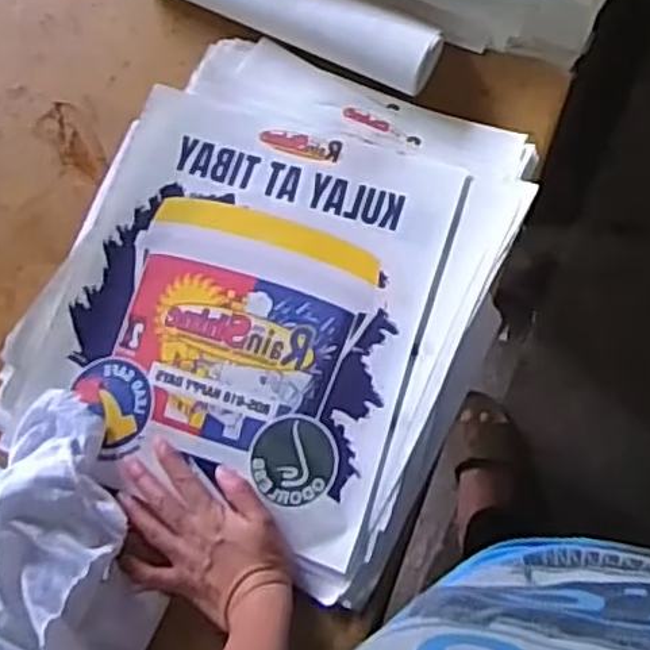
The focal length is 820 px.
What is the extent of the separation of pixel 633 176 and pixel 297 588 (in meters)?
0.97

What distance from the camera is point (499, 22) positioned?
74.8 cm

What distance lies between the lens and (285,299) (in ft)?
2.40

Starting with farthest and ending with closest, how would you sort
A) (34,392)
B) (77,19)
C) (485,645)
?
(77,19) → (34,392) → (485,645)

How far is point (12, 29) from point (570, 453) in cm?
102.1

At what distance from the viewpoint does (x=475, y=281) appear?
0.70 m

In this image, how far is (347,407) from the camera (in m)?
0.71

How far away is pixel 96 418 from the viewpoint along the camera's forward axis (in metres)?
0.73

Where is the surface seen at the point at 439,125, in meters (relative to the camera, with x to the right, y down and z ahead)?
(0.107, -0.186, 0.743)

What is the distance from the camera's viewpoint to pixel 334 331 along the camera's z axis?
0.72m

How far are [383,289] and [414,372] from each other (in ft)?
0.25

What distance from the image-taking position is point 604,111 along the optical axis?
4.456ft

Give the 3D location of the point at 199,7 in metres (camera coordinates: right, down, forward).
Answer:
(-0.128, -0.322, 0.813)

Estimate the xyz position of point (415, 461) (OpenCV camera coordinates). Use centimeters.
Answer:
(7.5, 11.0, 68.9)

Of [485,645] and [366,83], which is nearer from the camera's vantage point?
[485,645]

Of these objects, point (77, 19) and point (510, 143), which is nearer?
point (510, 143)

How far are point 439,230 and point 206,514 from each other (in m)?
0.30

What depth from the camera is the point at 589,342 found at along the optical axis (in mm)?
1352

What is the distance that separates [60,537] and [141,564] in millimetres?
69

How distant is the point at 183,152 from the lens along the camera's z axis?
0.77 meters

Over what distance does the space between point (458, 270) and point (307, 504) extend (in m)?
0.23

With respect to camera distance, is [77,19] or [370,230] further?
[77,19]

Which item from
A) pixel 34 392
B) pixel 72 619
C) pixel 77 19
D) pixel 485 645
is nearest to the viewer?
pixel 485 645
